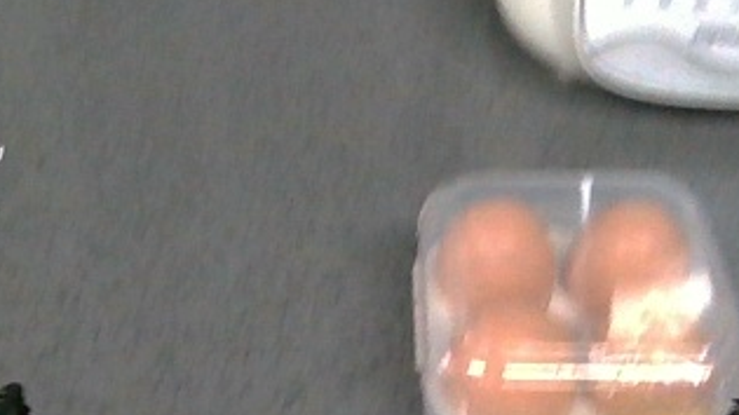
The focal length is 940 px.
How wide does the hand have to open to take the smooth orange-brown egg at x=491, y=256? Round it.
0.04 m.
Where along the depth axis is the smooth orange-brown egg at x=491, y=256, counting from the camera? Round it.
0.31 m.
